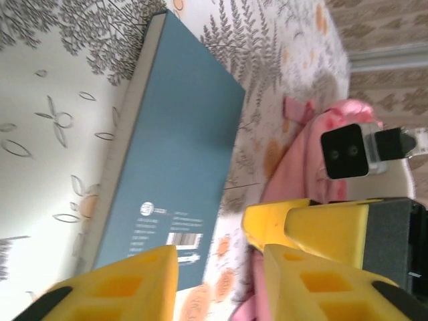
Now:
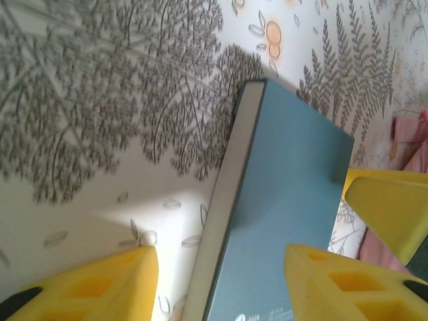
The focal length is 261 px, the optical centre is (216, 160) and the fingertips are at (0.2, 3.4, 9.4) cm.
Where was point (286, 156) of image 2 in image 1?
[185, 79]
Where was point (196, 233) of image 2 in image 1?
[108, 130]
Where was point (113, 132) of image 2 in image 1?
[34, 14]
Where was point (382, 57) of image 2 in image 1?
[270, 44]
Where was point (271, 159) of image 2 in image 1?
[172, 77]
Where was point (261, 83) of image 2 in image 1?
[163, 14]
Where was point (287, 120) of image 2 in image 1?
[186, 50]
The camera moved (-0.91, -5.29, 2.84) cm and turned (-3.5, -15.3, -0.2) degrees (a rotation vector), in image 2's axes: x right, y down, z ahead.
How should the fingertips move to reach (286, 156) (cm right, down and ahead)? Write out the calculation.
Match in image 1: (185, 79)
Lens distortion: small
Corrected for the turn = (185, 79) rotated by (3.5, 15.3, 0.2) degrees = (256, 61)
Disparity in y = 61 − 156 = -95 px
Pixels from centre = 61 − 160 = -99 px
Depth = (focal length × move down − pixels from centre × move ahead) / disparity = (261 × (-5.29) − (-99) × 2.84) / (-95) = (-1380.69 − (-281.16)) / (-95) = -1099.53 / (-95) = 11.6 cm
Right of the camera = (x − centre x) × depth / focal length = (286 − 216) × 11.6 / 261 = 3.1 cm
Down from the camera = (y − centre y) × depth / focal length = (156 − 160) × 11.6 / 261 = -0.2 cm
Offset = (right, down, depth) − fingertips = (3.1, -0.2, 11.6) − (0.2, 3.4, 9.4) = (2.9, -3.6, 2.2) cm
Would closing now pinch that exact spot? no
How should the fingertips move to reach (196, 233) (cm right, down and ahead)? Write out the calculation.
Match in image 1: (108, 130)
Lens distortion: small
Corrected for the turn = (108, 130) rotated by (3.5, 15.3, 0.2) degrees = (183, 116)
Disparity in y = 116 − 233 = -117 px
Pixels from centre = 116 − 160 = -44 px
Depth = (focal length × move down − pixels from centre × move ahead) / disparity = (261 × (-5.29) − (-44) × 2.84) / (-117) = (-1380.69 − (-124.96)) / (-117) = -1255.73 / (-117) = 10.7 cm
Right of the camera = (x − centre x) × depth / focal length = (196 − 216) × 10.7 / 261 = -0.8 cm
Down from the camera = (y − centre y) × depth / focal length = (233 − 160) × 10.7 / 261 = 3.0 cm
Offset = (right, down, depth) − fingertips = (-0.8, 3.0, 10.7) − (0.2, 3.4, 9.4) = (-1.0, -0.4, 1.3) cm
Would closing now pinch that exact spot? maybe
